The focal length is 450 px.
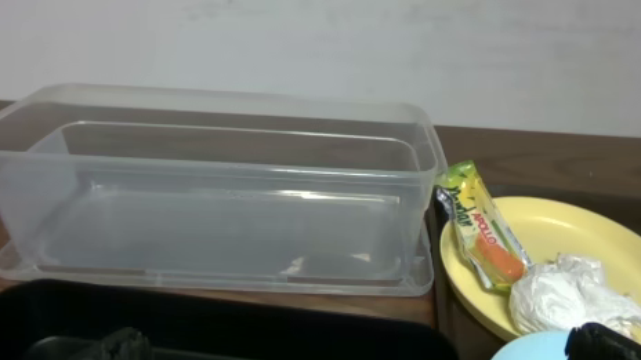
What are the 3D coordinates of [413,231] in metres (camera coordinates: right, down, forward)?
(0.069, 0.038, 0.325)

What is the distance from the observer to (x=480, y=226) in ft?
1.203

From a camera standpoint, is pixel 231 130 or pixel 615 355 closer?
pixel 615 355

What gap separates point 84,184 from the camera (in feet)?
1.021

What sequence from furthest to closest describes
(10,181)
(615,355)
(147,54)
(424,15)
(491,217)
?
(147,54)
(424,15)
(491,217)
(10,181)
(615,355)

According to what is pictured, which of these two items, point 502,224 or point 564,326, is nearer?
point 564,326

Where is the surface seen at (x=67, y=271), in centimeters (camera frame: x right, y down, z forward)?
(-18.9, 6.9, 34.9)

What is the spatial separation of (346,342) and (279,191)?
10.8 cm

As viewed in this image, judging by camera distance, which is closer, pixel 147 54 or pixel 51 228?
pixel 51 228

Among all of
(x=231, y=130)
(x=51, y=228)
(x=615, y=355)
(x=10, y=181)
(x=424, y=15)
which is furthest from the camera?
(x=424, y=15)

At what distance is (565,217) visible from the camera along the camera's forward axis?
1.291ft

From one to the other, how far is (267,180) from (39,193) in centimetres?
15.7

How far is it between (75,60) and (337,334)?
1.733 ft

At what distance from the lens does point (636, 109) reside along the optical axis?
0.580m

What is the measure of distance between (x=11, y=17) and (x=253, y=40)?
0.294 meters

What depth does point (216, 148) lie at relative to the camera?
422mm

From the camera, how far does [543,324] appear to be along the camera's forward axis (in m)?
0.268

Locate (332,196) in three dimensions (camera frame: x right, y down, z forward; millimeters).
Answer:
(9, 11, 307)

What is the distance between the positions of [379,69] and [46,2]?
412mm

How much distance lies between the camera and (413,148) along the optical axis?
37.2cm

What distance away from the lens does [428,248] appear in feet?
1.197

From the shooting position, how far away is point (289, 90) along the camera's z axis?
0.605 m

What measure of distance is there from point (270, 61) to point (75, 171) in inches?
13.10
